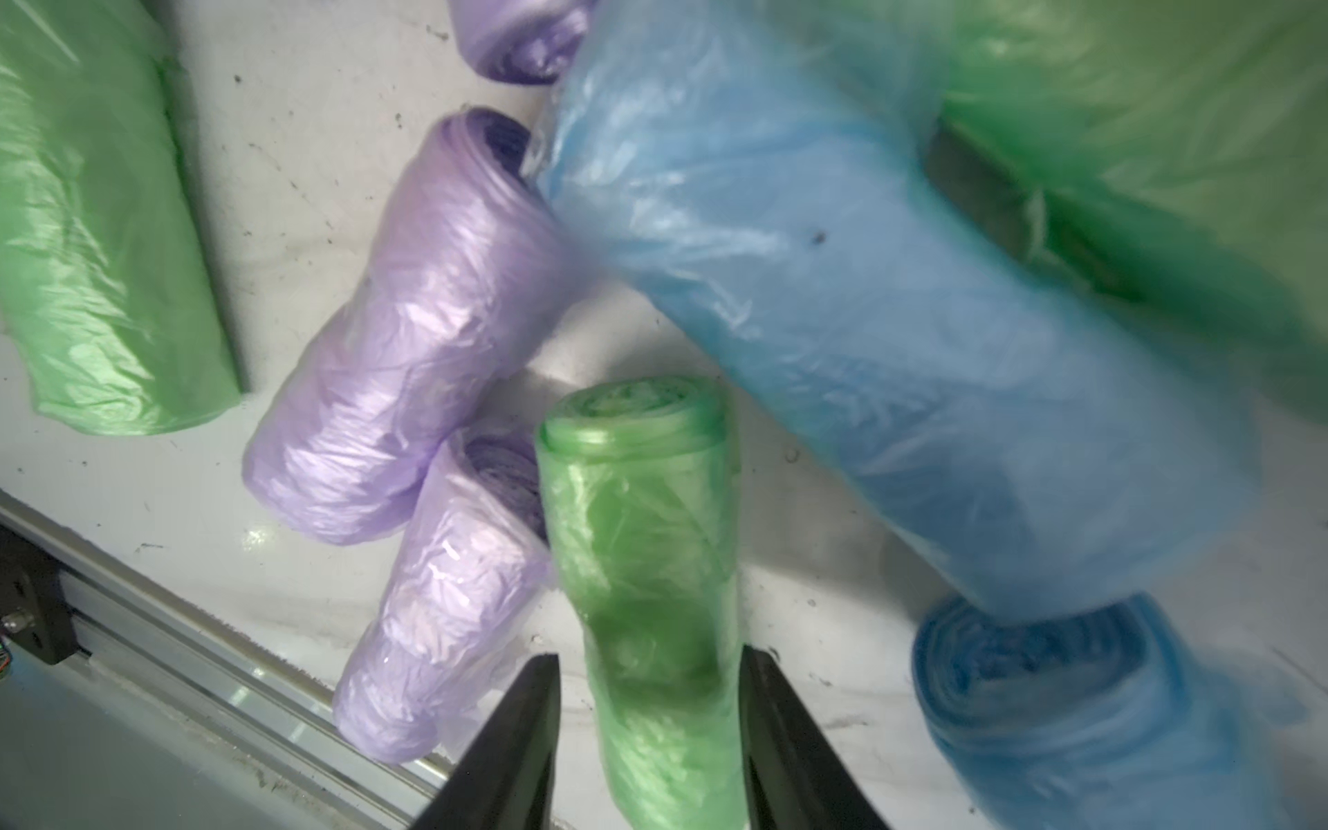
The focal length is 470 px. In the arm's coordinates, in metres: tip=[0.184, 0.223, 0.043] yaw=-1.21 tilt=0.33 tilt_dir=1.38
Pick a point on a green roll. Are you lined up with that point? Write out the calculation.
Green roll: pixel (640, 518)
Spot straight below the gripper: (652, 680)
Gap right in the image ≈ -0.001 m
Gap up in the image ≈ 0.037 m
Image right, in the arm's axes = (cos(yaw), sin(yaw)) = (cos(-1.21), sin(-1.21)) = (0.353, -0.936)
Image up, in the arm's axes = (-sin(yaw), cos(yaw)) = (0.936, 0.353)
Move = gap right × image right + gap up × image up = -0.001 × (0.353, -0.936) + 0.037 × (0.936, 0.353) = (0.034, 0.014) m
Goal = tip + move = (0.184, 0.223) + (0.034, 0.014) = (0.218, 0.237) m
Distance to move = √(0.034² + 0.014²) = 0.037 m
Lined up (within 0.02 m)? 0.037 ≥ 0.02, so no
